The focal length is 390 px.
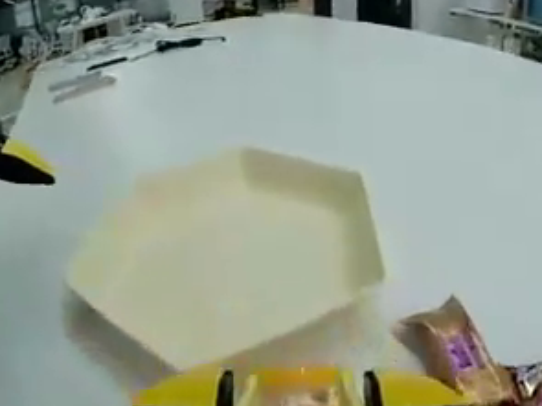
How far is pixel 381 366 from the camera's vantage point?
0.187 metres

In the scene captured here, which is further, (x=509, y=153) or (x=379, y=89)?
(x=379, y=89)

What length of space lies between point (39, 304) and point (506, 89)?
74.4cm

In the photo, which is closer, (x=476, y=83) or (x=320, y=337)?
(x=320, y=337)

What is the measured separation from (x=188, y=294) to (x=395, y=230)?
16.0cm

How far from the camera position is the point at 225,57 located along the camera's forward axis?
88.0cm

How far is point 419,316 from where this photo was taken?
20.0 centimetres

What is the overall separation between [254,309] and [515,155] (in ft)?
1.124

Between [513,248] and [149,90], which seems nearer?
[513,248]

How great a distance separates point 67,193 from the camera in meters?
0.375

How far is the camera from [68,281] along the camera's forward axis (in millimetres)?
215

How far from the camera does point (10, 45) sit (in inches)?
206.22

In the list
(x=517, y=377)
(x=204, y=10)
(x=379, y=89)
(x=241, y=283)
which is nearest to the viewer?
(x=517, y=377)

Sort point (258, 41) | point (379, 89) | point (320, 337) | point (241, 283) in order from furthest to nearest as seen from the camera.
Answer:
point (258, 41)
point (379, 89)
point (241, 283)
point (320, 337)

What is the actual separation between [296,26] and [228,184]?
3.729 ft

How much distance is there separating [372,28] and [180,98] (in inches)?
34.19

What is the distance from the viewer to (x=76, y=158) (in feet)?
1.476

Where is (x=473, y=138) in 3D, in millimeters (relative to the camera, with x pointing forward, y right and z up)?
(415, 241, 78)

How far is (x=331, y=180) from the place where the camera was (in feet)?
0.981

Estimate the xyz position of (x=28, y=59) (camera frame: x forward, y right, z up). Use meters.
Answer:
(5.059, -3.958, 2.281)

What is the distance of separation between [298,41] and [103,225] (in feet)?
2.924

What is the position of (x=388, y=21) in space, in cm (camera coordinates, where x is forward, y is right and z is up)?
(250.6, 83.4, 133.0)

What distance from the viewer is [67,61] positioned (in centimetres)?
120.7
